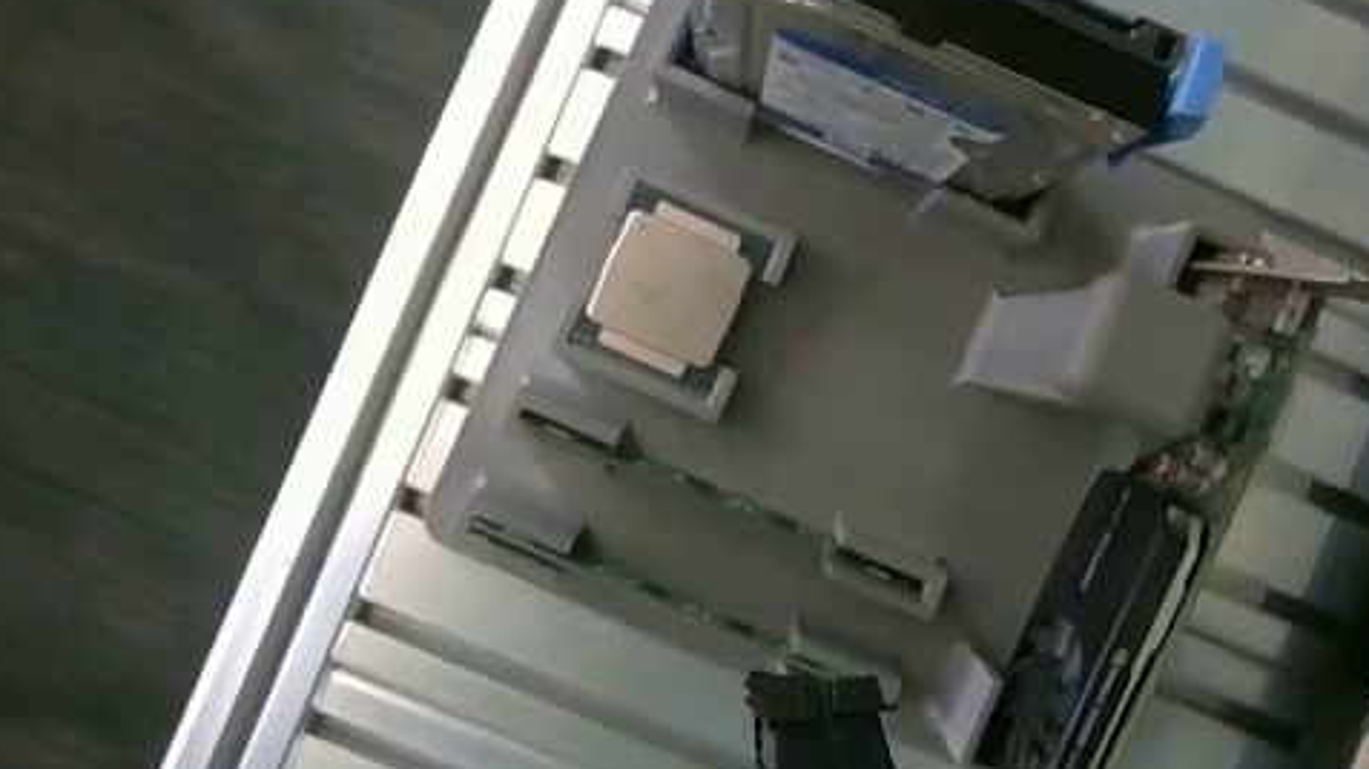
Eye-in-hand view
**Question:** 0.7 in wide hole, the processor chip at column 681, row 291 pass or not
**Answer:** No

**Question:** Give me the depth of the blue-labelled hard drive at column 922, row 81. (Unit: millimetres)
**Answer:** That's 252 mm.

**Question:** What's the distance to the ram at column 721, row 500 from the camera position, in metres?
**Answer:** The depth is 0.359 m.

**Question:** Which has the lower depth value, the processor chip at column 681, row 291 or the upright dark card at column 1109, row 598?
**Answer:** The upright dark card, by the look of it.

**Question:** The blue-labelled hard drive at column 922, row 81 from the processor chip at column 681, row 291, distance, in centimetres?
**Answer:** They're about 12.9 cm apart.

